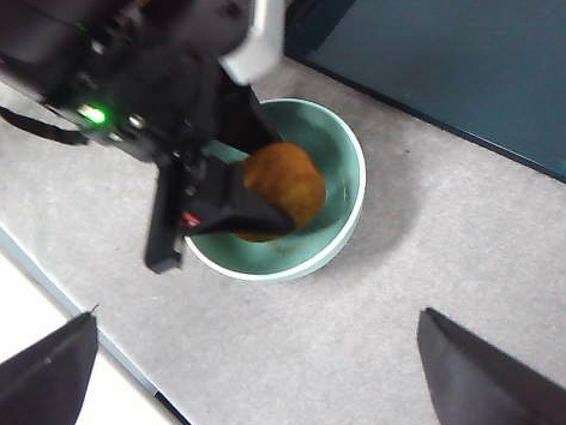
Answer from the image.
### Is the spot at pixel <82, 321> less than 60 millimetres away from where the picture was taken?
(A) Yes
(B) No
B

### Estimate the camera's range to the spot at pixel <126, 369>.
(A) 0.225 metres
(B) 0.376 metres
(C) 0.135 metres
B

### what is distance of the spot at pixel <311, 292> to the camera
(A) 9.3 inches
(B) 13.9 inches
B

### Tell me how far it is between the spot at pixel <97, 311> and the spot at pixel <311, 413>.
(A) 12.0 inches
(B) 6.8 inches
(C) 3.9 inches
B

